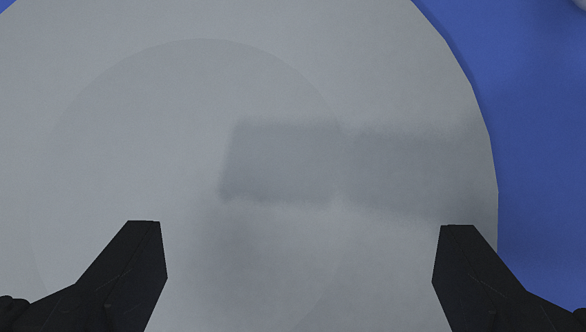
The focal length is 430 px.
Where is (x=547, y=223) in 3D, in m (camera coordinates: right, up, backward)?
(0.107, -0.024, -0.180)

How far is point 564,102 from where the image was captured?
190 millimetres

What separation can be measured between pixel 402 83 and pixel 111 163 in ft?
0.46

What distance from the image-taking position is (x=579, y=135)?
0.19m

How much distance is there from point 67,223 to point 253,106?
102 mm

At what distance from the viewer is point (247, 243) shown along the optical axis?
0.19 meters

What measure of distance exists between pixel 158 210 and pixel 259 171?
5.0 centimetres

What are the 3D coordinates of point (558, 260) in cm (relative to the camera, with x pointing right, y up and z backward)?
(10.9, -3.9, -17.7)

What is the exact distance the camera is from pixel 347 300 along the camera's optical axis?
0.577ft

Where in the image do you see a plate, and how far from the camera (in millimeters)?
(242, 156), 197 millimeters

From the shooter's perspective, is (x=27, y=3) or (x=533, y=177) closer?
(x=533, y=177)

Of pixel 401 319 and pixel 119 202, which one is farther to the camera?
pixel 119 202

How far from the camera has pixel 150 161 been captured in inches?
7.94

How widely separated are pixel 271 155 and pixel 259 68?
0.04 meters

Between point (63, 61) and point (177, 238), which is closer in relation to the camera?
point (177, 238)

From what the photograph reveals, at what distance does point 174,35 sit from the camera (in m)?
0.21

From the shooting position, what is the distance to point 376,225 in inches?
7.13

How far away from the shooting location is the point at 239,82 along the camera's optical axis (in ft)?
0.67
